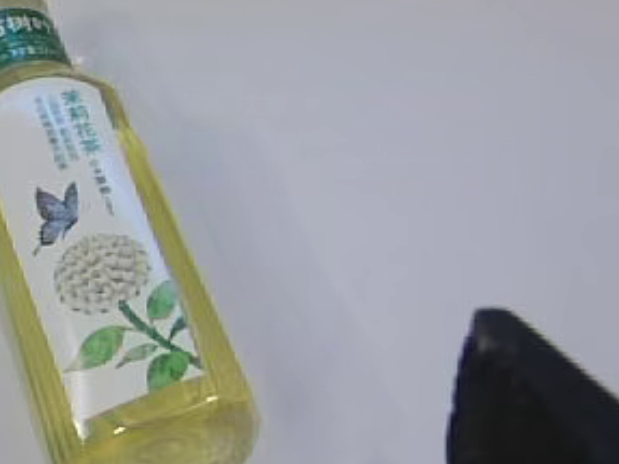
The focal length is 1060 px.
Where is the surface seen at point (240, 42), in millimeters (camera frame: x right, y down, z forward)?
(-28, -79, 434)

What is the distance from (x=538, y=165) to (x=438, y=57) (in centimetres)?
6.2

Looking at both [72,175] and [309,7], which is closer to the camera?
[72,175]

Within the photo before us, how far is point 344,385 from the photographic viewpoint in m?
0.359

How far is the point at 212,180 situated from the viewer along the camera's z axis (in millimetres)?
397

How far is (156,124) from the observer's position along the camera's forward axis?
0.408 metres

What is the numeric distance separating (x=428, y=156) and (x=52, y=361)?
0.178m

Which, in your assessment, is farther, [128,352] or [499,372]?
[128,352]

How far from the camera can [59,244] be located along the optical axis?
30.6 centimetres

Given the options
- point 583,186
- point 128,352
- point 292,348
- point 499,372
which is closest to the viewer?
point 499,372

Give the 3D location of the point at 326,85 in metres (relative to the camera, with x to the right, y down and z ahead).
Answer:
(0.007, -0.059, 0.425)

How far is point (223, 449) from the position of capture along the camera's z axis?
0.306 meters

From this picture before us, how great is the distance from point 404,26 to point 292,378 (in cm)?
16.6

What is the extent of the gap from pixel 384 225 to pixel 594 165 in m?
0.086

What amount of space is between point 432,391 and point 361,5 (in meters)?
0.174

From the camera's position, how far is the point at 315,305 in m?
0.373

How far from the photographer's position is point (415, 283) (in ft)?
1.249

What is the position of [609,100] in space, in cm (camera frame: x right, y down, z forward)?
(11.8, -5.3, 43.1)

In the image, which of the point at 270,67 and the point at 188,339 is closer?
the point at 188,339

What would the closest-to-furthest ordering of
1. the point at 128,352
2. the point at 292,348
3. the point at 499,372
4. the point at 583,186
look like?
the point at 499,372
the point at 128,352
the point at 292,348
the point at 583,186

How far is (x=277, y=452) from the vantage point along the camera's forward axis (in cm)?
34.6

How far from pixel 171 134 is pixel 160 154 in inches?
0.40

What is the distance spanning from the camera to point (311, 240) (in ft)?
1.269
